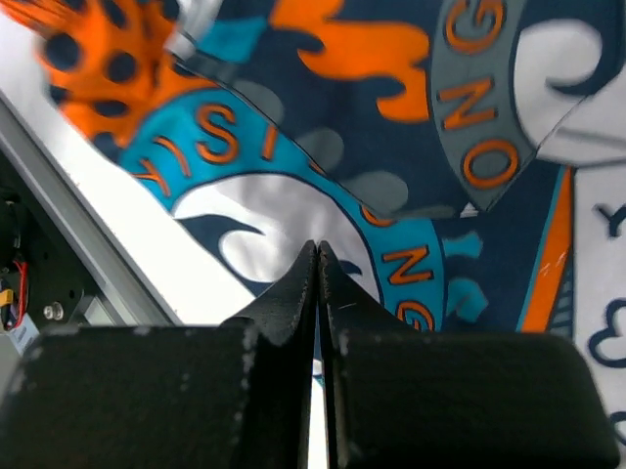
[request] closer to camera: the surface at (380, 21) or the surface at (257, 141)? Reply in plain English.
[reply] The surface at (380, 21) is nearer the lens.
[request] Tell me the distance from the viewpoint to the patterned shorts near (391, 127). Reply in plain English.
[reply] 0.163 m or so.
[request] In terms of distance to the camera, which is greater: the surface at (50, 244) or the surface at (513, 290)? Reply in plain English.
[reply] The surface at (50, 244) is deeper.
